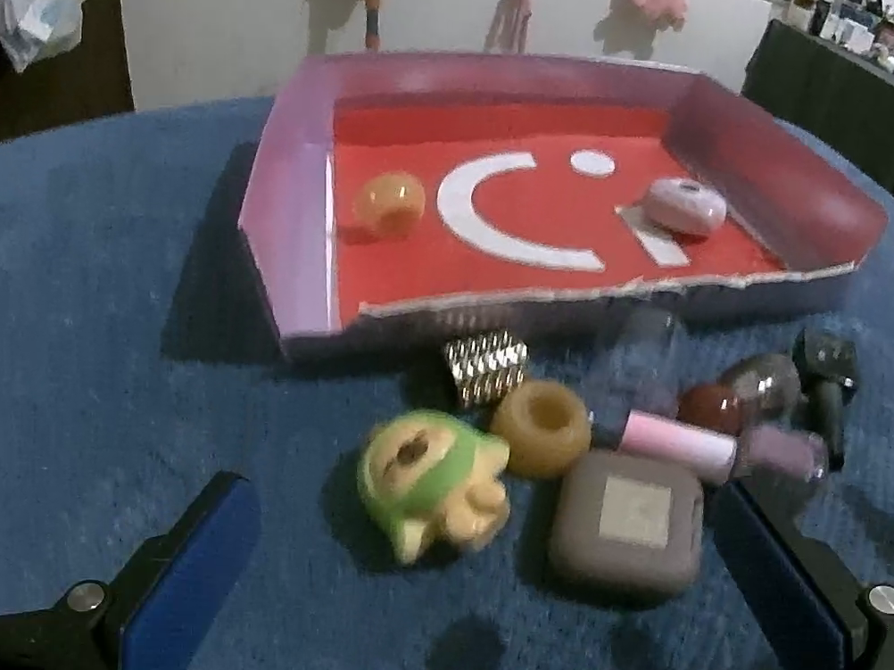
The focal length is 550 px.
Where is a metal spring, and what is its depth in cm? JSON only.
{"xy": [485, 367], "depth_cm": 19.9}
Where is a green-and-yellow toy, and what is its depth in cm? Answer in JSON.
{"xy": [430, 485], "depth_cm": 15.0}
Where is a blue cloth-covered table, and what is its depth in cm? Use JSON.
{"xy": [42, 378], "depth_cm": 19.1}
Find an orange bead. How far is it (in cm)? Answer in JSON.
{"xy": [387, 204], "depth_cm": 27.1}
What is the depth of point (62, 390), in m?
0.189
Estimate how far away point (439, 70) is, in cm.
35.6
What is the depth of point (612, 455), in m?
0.178
